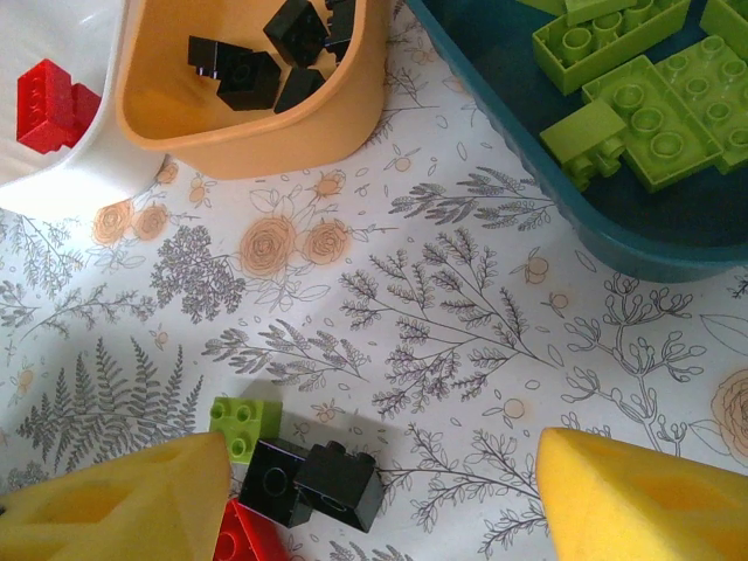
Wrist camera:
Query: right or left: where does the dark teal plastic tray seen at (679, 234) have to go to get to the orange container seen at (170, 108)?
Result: left
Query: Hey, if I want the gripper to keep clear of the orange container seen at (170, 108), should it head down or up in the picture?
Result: down
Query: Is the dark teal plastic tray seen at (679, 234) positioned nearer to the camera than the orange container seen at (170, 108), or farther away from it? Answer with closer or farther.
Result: closer
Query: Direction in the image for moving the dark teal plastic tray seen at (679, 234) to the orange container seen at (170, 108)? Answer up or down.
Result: up
